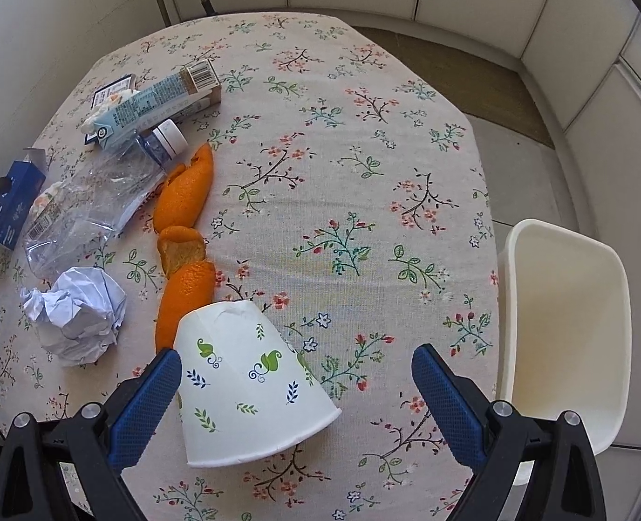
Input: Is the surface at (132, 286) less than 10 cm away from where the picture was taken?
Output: Nope
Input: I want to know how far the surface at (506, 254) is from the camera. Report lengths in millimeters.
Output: 197 mm
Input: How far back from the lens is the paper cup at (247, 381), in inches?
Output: 5.0 in
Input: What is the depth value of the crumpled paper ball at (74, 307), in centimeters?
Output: 12.5 cm
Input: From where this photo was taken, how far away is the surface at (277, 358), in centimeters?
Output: 14.2 cm
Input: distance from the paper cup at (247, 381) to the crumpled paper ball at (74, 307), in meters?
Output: 0.118 m
